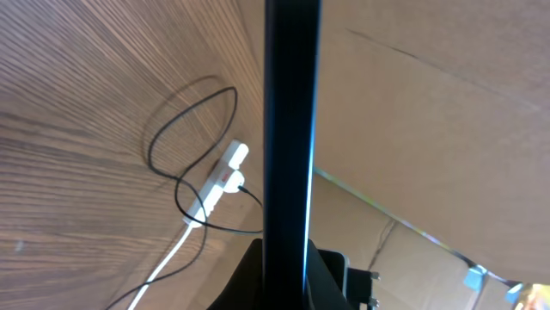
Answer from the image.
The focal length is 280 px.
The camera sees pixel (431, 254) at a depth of 89.7 centimeters.
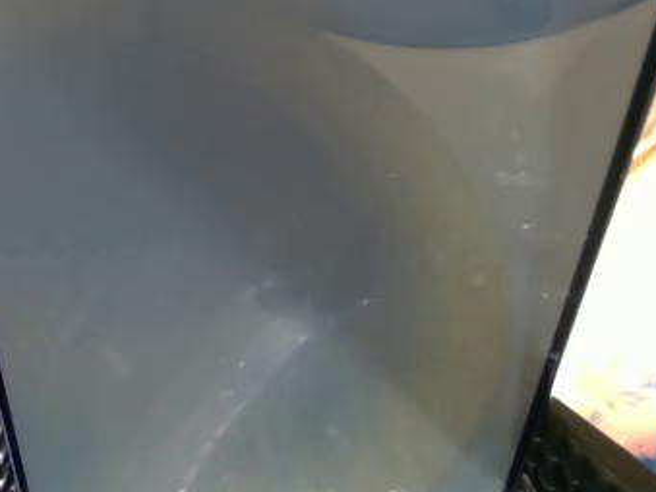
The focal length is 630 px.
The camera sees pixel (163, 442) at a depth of 8.1 centimeters.
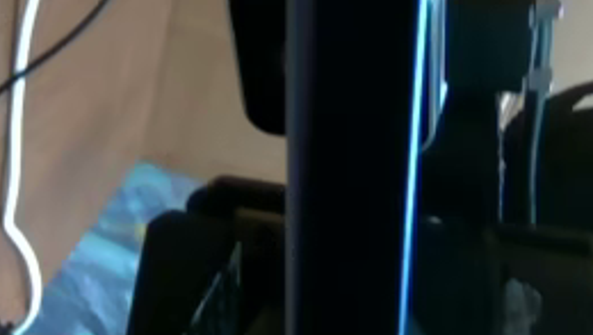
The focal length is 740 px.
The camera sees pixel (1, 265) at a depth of 63.8 centimeters.
